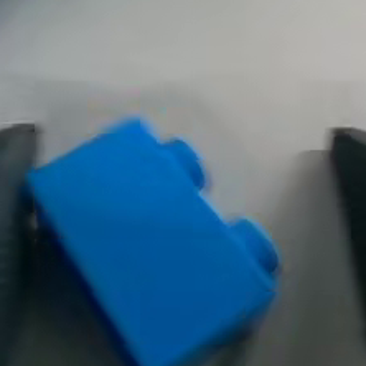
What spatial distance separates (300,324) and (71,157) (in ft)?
0.14

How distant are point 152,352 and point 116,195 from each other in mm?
22

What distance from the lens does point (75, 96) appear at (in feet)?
0.37

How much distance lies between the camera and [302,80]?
0.376 ft

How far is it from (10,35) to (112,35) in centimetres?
2.0

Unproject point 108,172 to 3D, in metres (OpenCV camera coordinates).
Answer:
(-0.011, -0.002, 0.093)

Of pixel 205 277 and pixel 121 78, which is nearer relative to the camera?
pixel 205 277

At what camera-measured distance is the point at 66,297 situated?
0.10 m

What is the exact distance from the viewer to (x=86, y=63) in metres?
0.12

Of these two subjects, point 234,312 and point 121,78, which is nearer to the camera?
point 234,312

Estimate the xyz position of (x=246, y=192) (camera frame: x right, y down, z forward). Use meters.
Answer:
(0.010, 0.001, 0.106)

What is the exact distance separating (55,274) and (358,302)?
0.151ft

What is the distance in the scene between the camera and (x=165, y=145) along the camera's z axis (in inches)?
3.79

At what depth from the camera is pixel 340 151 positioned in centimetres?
10.9

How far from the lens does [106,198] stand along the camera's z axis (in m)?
0.09

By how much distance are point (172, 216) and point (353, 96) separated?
4.2cm

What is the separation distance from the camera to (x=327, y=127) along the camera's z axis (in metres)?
0.11

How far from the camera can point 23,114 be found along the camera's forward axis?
111 millimetres

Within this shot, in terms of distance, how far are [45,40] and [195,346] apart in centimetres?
6.6

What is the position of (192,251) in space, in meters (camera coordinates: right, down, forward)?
(0.001, 0.009, 0.088)
